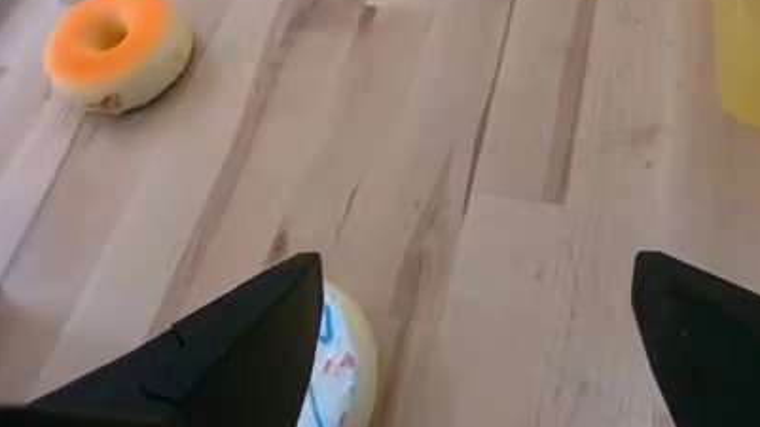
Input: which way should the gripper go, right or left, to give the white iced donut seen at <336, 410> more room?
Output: right
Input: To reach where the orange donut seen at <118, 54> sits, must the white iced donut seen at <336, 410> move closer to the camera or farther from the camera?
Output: farther
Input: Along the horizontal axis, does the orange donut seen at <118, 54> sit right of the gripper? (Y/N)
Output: N
